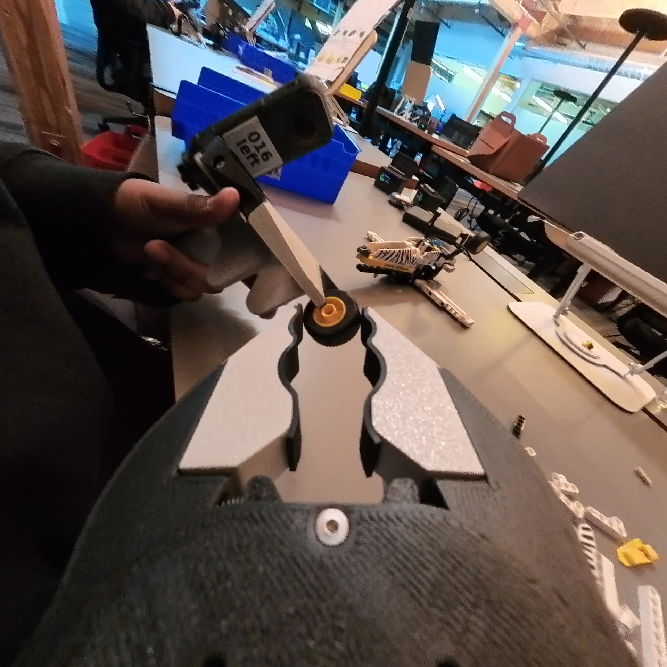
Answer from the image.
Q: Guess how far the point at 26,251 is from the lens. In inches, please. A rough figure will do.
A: 6 in
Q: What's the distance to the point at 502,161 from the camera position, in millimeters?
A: 1962 mm
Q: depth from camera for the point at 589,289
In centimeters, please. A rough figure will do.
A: 327 cm
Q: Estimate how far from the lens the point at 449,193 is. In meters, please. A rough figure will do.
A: 0.74 m
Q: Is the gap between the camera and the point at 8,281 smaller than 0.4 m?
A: yes
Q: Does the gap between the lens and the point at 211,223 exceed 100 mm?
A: yes
